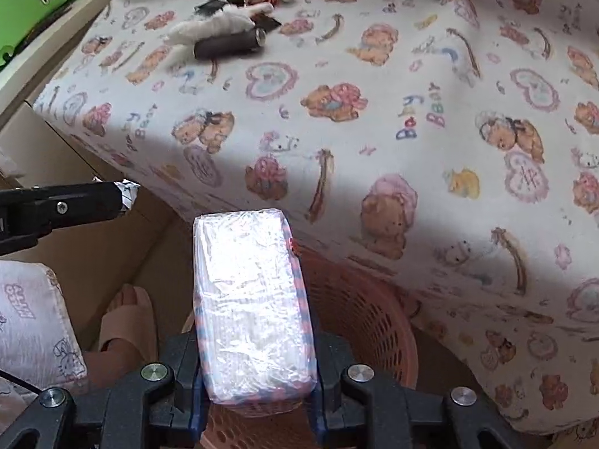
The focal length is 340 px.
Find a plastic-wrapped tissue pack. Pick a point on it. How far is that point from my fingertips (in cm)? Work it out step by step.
Where the fingertips would meet: at (260, 313), depth: about 12.9 cm
Plastic-wrapped tissue pack: at (252, 317), depth: about 8.4 cm
Ahead = object depth - fingertip depth = 8.4 - 12.9 = -4.5 cm
Right of the fingertips: about -0.2 cm
Down from the fingertips: about -1.2 cm
Distance = sqrt(ahead^2 + right^2 + down^2) = sqrt((-4.5)^2 + (-0.2)^2 + (-1.2)^2) = 4.7 cm
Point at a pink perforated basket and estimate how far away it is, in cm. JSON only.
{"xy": [274, 448], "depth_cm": 33.5}
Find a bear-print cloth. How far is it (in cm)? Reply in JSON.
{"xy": [460, 113], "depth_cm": 14.2}
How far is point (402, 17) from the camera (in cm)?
19.5
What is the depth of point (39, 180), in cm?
40.2
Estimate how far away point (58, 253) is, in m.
0.469
